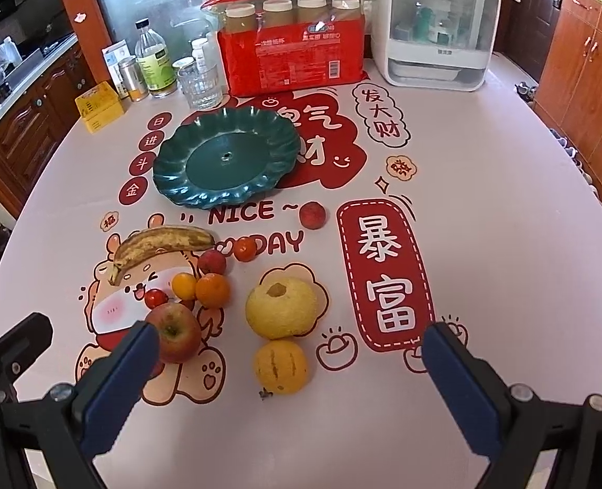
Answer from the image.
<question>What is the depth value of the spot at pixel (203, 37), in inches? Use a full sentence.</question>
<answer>The estimated depth of the spot at pixel (203, 37) from the camera is 24.8 in.</answer>
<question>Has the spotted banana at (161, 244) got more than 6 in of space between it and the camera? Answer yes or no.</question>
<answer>yes</answer>
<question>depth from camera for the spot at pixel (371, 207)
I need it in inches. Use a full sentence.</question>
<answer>In this image, the depth of the spot at pixel (371, 207) is roughly 17.0 in.</answer>
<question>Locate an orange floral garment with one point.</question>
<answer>I can't tell, because I don't see any orange floral garment.</answer>
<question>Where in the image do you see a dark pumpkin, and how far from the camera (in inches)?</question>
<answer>I can't find the dark pumpkin in this picture.</answer>
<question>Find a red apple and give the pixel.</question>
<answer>(174, 332)</answer>
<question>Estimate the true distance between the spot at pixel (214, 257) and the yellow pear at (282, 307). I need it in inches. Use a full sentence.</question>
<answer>In the real scene, the spot at pixel (214, 257) and the yellow pear at (282, 307) are separated by 4.7 in, point to point.</answer>
